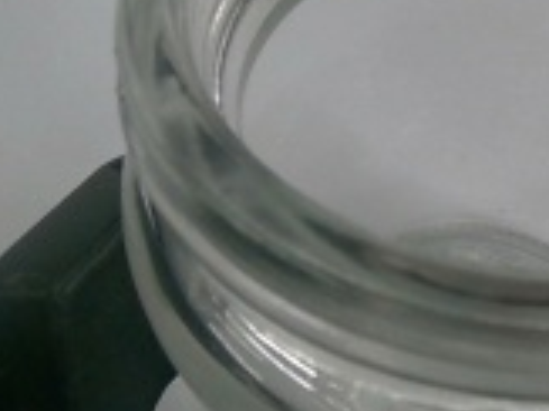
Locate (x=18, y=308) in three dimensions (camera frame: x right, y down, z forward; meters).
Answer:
(-0.022, 0.009, 0.071)

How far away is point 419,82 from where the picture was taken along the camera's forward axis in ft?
0.608

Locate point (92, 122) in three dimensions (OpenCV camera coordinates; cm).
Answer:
(-4.3, -2.0, 18.7)

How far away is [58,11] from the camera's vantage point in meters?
0.207

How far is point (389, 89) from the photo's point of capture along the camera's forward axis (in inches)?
7.28

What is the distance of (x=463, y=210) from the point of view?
0.543 feet

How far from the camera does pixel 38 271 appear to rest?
0.241 ft

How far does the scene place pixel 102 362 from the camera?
3.05 inches

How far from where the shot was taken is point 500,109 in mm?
178

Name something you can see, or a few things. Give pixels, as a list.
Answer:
- open glass jar [533, 122]

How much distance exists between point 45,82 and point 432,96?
0.097 meters

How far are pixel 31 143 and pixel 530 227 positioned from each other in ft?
0.389

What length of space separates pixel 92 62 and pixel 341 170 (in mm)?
72

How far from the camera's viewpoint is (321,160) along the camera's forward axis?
0.177m
